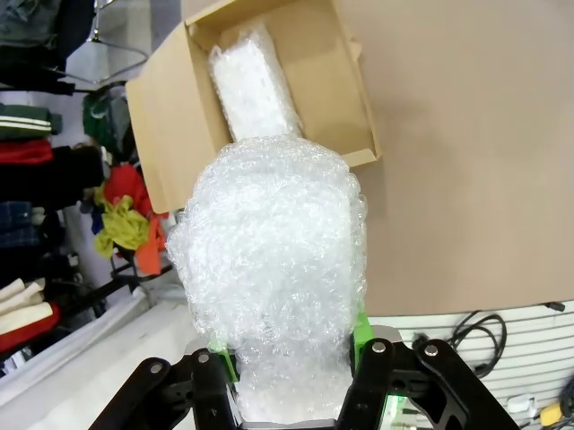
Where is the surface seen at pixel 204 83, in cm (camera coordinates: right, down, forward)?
(-11.0, -17.3, 37.9)

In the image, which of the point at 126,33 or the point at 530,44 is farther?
the point at 126,33

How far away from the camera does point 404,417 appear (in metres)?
0.577

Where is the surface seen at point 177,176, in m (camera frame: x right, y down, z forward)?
(-0.159, -0.061, 0.435)

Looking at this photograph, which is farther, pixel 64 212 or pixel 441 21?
pixel 64 212

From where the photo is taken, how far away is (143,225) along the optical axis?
1422mm

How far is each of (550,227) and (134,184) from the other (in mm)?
1543

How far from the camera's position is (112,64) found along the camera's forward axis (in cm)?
155.9

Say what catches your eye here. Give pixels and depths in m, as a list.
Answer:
- wrapped clock (273, 277): 0.106 m

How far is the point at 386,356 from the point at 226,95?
37.1 cm

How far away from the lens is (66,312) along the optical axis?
1274 mm

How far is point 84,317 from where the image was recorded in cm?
196.8

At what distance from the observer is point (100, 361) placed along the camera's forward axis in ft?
3.837

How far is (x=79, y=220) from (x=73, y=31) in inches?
49.50

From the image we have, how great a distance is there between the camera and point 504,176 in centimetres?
35.2

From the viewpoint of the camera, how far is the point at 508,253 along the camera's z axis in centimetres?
37.1

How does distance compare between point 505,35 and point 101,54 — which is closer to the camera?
point 505,35

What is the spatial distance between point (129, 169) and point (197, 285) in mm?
1561
